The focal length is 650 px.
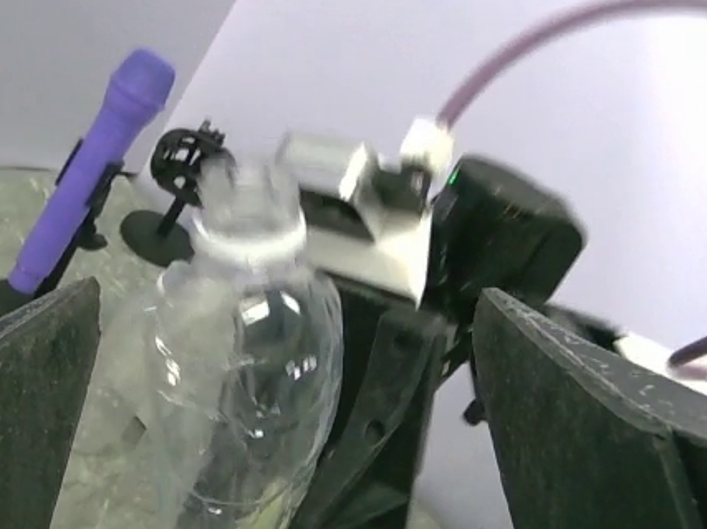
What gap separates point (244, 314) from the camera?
16.8 cm

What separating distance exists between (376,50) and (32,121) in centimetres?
45.1

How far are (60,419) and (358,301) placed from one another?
148 millimetres

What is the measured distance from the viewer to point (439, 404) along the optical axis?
2.705 ft

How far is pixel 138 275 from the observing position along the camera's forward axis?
2.667 feet

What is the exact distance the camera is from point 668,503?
7.1cm

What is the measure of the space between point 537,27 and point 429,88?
13.8cm

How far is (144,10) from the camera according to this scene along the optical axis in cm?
79.1

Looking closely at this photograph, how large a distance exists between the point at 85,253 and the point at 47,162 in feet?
0.604

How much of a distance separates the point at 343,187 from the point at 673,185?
0.543 m

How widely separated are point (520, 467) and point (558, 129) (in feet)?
2.136

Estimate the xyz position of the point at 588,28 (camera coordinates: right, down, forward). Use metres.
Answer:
(0.248, -0.250, 0.683)

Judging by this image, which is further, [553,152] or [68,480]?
[553,152]

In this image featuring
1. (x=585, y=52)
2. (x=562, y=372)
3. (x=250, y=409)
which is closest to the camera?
(x=562, y=372)

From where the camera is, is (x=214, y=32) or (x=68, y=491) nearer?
(x=68, y=491)

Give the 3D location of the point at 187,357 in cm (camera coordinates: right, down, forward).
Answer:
(-4.4, 2.4, 17.0)

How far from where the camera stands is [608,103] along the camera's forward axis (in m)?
0.686

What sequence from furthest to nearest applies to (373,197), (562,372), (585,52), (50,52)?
(50,52)
(585,52)
(373,197)
(562,372)

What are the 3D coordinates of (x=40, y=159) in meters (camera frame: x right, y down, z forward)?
(-0.431, -0.145, 0.858)

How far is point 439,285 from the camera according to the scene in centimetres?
32.5

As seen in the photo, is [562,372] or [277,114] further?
[277,114]

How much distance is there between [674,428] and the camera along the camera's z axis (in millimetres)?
75

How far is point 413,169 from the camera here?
247mm
